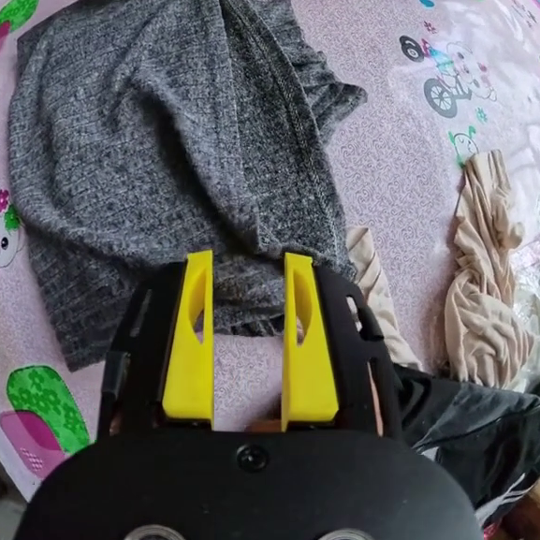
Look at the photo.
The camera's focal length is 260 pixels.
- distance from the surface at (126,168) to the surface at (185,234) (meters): 0.116
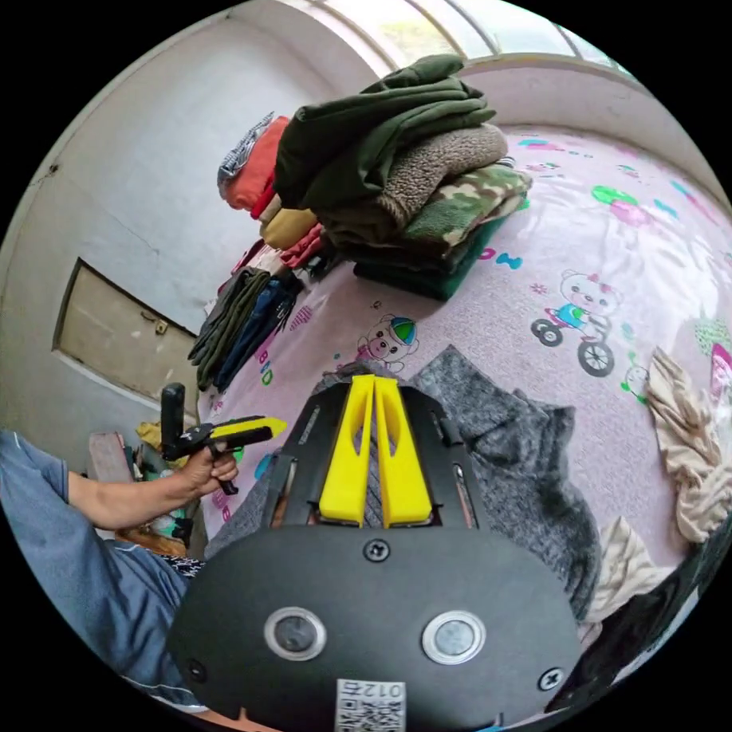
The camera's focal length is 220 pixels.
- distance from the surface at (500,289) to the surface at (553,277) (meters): 0.129
